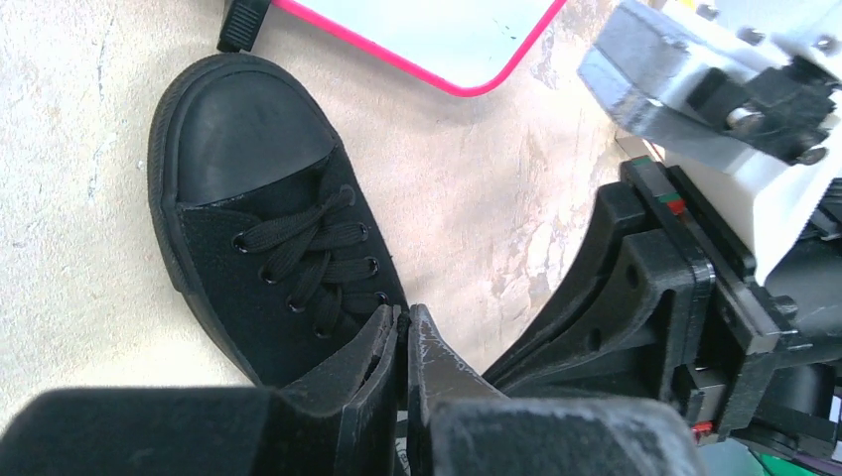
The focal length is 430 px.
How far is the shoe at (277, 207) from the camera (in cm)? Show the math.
True span ≈ 8.3 cm
Edge pixels: (163, 257), (354, 175)
Span in the image = sqrt((354 - 163)^2 + (257 - 175)^2) = 208 px
Distance from the camera = focal length * true span / span in the image = 430 * 8.3 / 208 = 17.2 cm
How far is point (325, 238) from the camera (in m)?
0.177
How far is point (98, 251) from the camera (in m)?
0.170
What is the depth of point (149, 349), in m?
0.181
